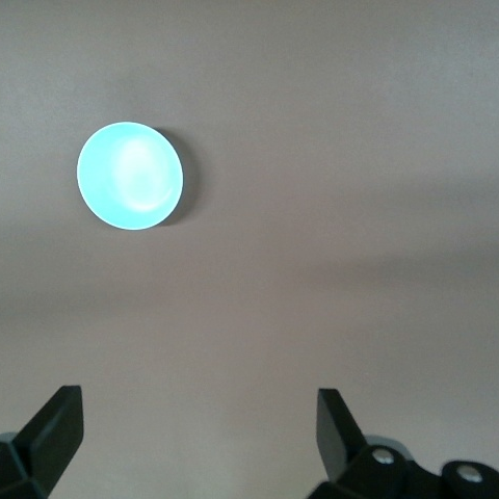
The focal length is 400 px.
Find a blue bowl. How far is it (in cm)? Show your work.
Position in the image: (129, 166)
Edge pixels: (129, 123), (129, 229)
Span in the image = 229 - 123 = 106 px
True span: about 12.2 cm
Depth = focal length * true span / span in the image = 400 * 12.2 / 106 = 46.0 cm
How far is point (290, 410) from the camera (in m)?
0.570
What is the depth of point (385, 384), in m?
0.548
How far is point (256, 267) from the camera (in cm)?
51.6
